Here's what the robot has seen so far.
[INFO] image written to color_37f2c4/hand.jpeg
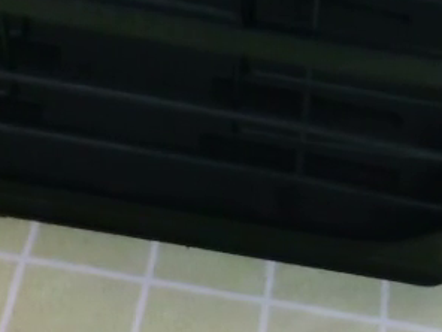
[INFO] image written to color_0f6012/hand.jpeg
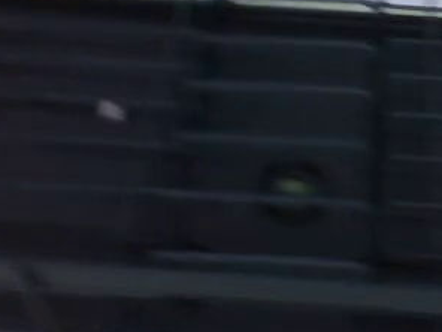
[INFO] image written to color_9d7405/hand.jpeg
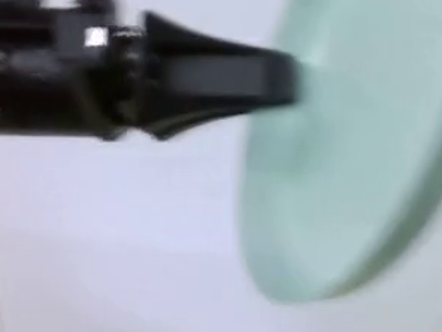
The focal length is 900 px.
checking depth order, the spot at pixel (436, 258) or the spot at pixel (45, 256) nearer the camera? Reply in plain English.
Pretty sure it's the spot at pixel (436, 258).

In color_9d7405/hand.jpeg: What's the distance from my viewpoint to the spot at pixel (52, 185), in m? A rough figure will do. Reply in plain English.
About 1.13m from the camera.

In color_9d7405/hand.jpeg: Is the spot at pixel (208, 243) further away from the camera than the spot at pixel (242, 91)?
yes

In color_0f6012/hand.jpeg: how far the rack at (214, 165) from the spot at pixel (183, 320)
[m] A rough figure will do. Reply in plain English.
It's about 0.10m.

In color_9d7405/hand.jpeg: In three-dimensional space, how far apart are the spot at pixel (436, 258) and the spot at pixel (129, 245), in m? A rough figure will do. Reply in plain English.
0.43m or so.

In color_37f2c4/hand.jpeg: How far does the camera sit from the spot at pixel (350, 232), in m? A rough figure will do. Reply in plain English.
Maybe 0.37m.

